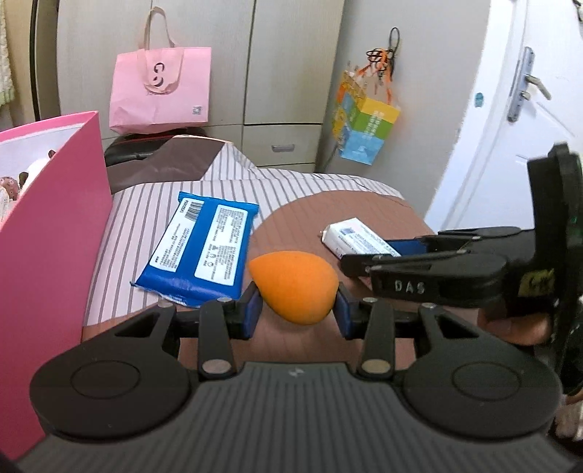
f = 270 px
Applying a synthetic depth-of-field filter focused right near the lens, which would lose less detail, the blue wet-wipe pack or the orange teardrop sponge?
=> The orange teardrop sponge
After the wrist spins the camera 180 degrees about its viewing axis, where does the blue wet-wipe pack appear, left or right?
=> Right
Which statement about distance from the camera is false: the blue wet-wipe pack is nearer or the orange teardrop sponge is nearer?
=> The blue wet-wipe pack is nearer
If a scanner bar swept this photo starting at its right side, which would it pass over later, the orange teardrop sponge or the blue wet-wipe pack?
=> The blue wet-wipe pack
